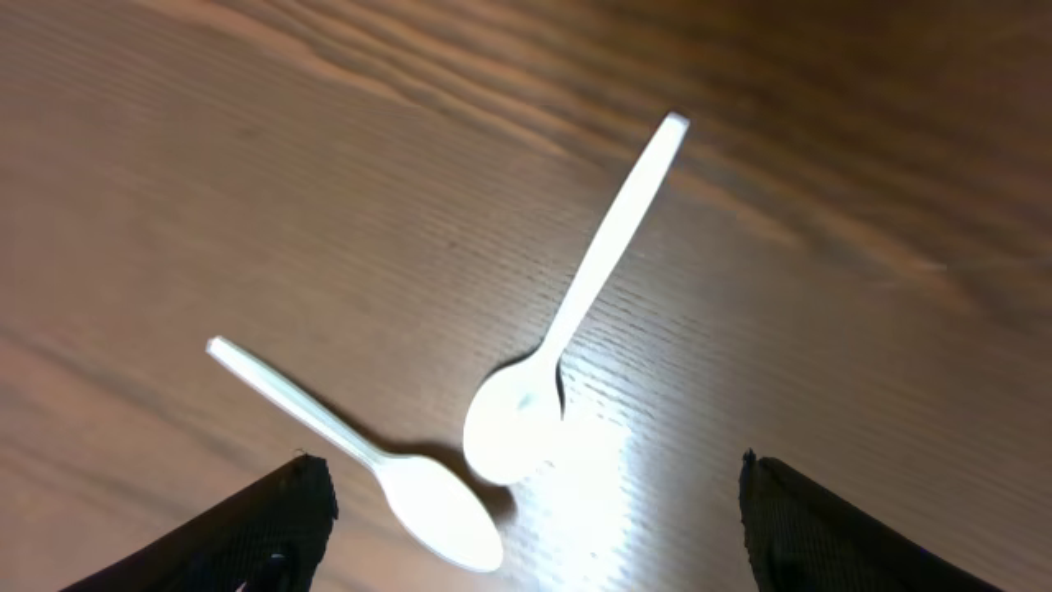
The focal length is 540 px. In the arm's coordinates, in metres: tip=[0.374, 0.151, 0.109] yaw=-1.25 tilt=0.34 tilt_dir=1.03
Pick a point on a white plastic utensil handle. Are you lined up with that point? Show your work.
White plastic utensil handle: at (645, 180)
Going straight down, the gripper lands at: (595, 325)
Offset right in the picture ≈ 0.016 m
Offset up in the picture ≈ 0.056 m
Picture right, in the arm's axes = (cos(yaw), sin(yaw)) = (cos(-1.25), sin(-1.25)) = (0.315, -0.949)
Picture up, in the arm's axes = (-sin(yaw), cos(yaw)) = (0.949, 0.315)
Move = offset right × picture right + offset up × picture up = 0.016 × (0.315, -0.949) + 0.056 × (0.949, 0.315) = (0.058, 0.002) m
Goal = tip + move = (0.374, 0.151) + (0.058, 0.002) = (0.432, 0.153) m
Distance to move = √(0.058² + 0.002²) = 0.058 m
Lined up (within 0.02 m)? 0.058 ≥ 0.02, so no
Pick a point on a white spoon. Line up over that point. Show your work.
White spoon: at (436, 507)
Going straight down, the gripper lands at: (595, 325)
Offset right in the picture ≈ -0.069 m
Offset up in the picture ≈ -0.089 m
Picture right, in the arm's axes = (cos(yaw), sin(yaw)) = (cos(-1.25), sin(-1.25)) = (0.315, -0.949)
Picture up, in the arm's axes = (-sin(yaw), cos(yaw)) = (0.949, 0.315)
Move = offset right × picture right + offset up × picture up = -0.069 × (0.315, -0.949) + (-0.089) × (0.949, 0.315) = (-0.106, 0.037) m
Goal = tip + move = (0.374, 0.151) + (-0.106, 0.037) = (0.268, 0.188) m
Distance to move = √((-0.106)² + 0.037²) = 0.112 m
Lined up before the move (within 0.02 m)? 0.112 ≥ 0.02, so no
